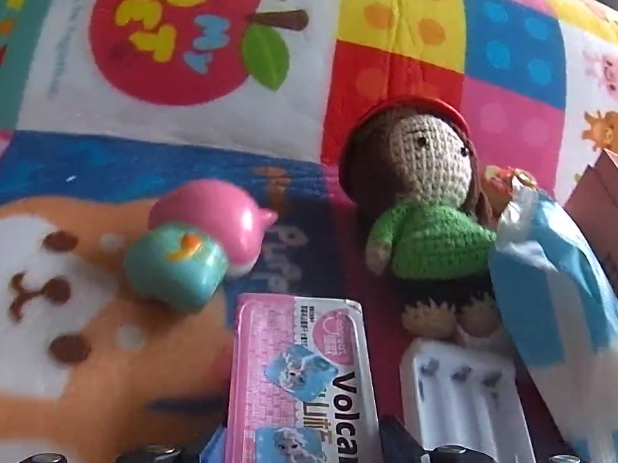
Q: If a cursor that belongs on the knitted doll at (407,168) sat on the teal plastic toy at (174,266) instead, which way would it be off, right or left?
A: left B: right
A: A
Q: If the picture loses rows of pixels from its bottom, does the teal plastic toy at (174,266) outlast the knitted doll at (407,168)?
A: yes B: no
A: B
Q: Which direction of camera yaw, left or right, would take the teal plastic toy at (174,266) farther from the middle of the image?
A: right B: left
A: A
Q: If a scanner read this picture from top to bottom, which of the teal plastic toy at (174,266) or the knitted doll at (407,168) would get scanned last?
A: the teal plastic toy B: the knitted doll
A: A
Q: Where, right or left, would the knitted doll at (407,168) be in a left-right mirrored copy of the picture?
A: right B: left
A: B
